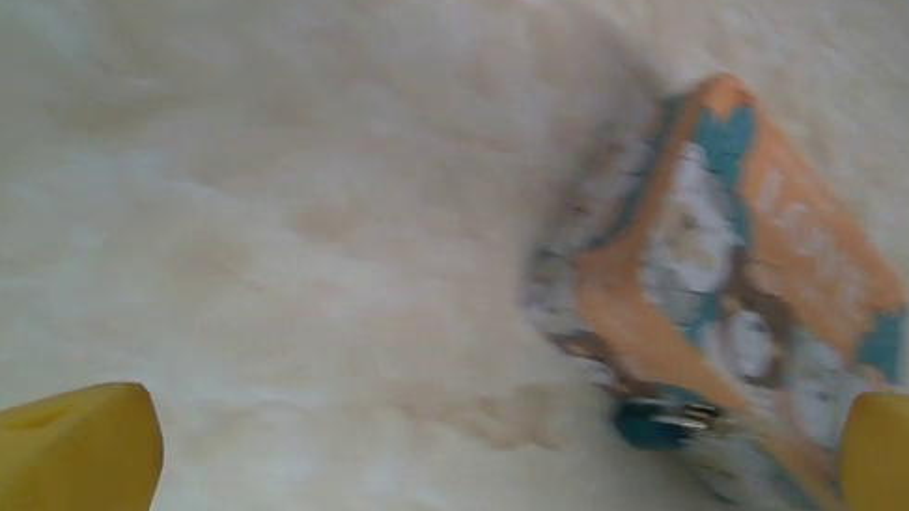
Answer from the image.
- Is the orange cartoon tin box located at (715,288) on the gripper's line, within 2 inches? Yes or no?
- no
- How far does the TCP still need to travel forward to reach the level of the orange cartoon tin box located at (715,288)?
- 6.5 inches
